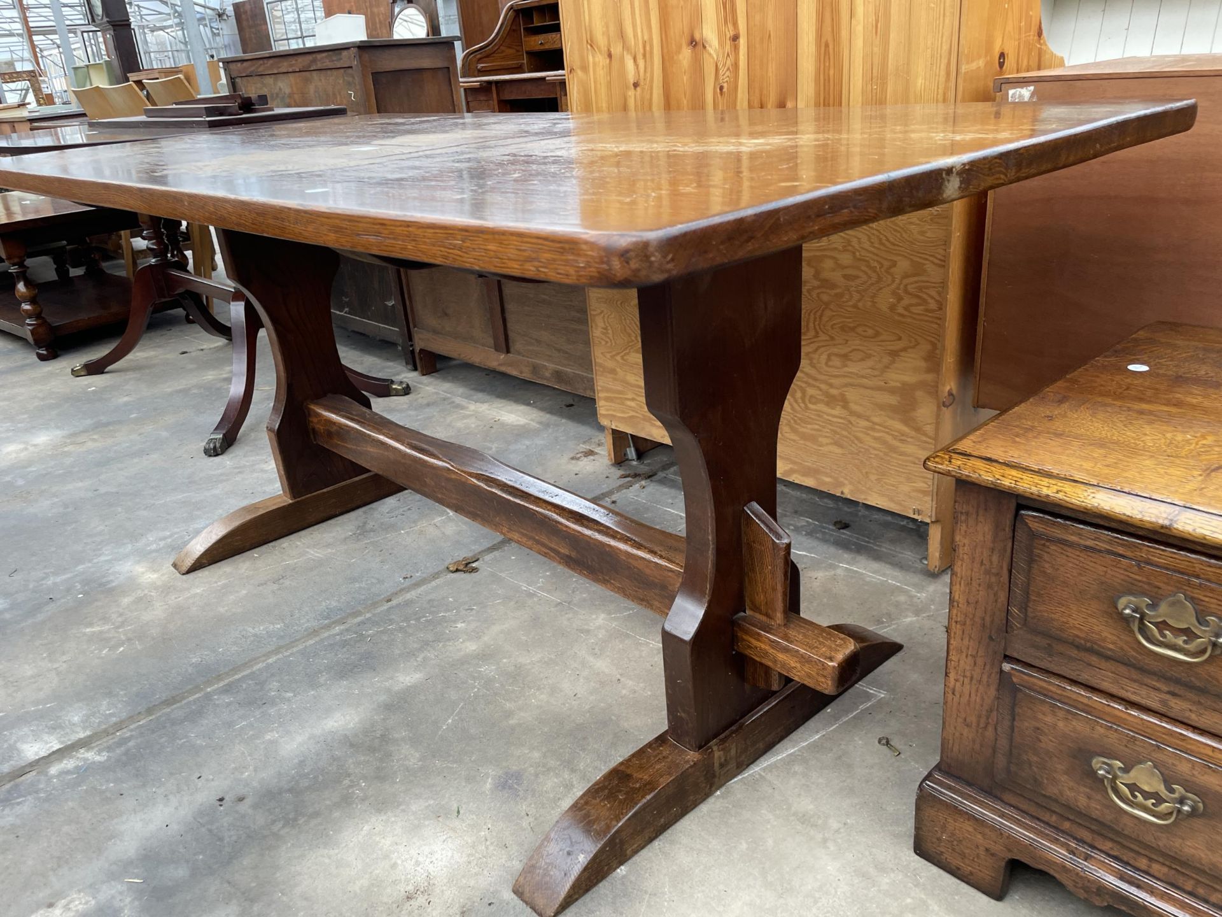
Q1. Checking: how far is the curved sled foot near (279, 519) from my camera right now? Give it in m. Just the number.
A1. 2.80

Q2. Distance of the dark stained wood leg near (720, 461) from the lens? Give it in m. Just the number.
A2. 1.87

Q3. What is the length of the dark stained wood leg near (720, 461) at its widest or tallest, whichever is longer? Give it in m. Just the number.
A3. 0.67

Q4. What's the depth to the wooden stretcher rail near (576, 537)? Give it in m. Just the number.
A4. 2.14

